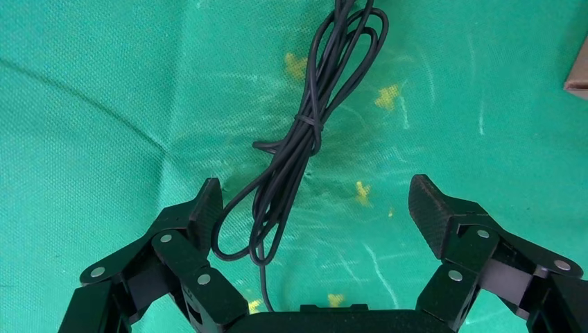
What's the range from the camera to the spot at pixel 48,206 in mm? Roughly is fine. Tell me briefly.
About 145 millimeters from the camera.
What's the camera's distance to the spot at pixel 148,134 in mm? Roughly is fine. Answer in a sentence.
I'd estimate 147 millimeters.
How far is the spot at pixel 276,205 to the spot at pixel 187,39 in mm? Roughly is fine. Tell me briefly.
About 90 millimeters, straight-line.
From the spot at pixel 48,206, how far is the spot at pixel 243,114 in mm? Roughly is fine. Tell me briefly.
About 104 millimeters apart.
Distance of the spot at pixel 254,276 from the lens in mm? Roughly is fine. Tell me briefly.
Around 185 millimeters.
Quick check: how far is the spot at pixel 436,159 from the spot at pixel 148,134 in mm? Roughly is fine. Tell me briefly.
Looks like 170 millimeters.
checking depth order, the spot at pixel 276,205 or the spot at pixel 436,159 nearer the camera? Tell me briefly.
the spot at pixel 276,205
If I'm looking through this camera, how far away is the spot at pixel 243,114 in mm? Roughly is fine. Tell me briefly.
Around 155 millimeters.
